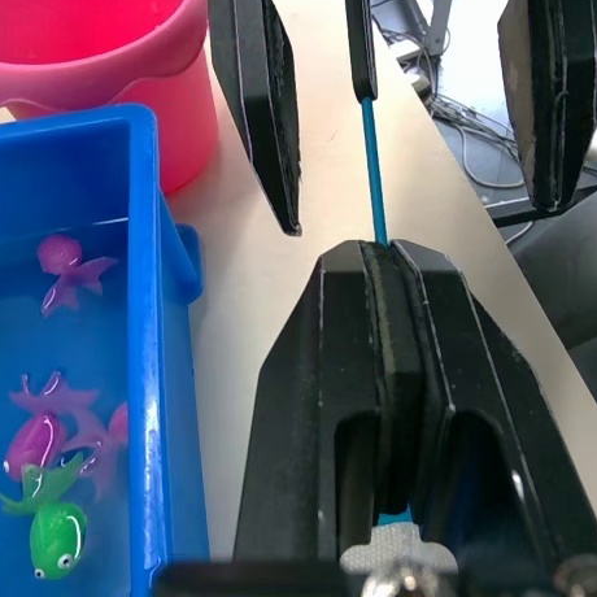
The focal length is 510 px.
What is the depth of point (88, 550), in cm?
17.9
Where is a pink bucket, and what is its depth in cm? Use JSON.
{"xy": [33, 44], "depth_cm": 26.0}
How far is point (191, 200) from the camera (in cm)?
28.3
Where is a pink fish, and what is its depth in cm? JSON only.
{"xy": [38, 440], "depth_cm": 19.4}
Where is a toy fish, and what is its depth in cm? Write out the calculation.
Position in the image: (59, 252)
Edges: (49, 315), (81, 247)
Span in pixels = sqrt((81 - 49)^2 + (315 - 247)^2) = 75 px
True span: about 3.3 cm
Depth = focal length * true span / span in pixels = 510 * 3.3 / 75 = 22.4 cm
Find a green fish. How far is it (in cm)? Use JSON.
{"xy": [59, 524], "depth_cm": 17.1}
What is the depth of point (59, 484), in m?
0.187
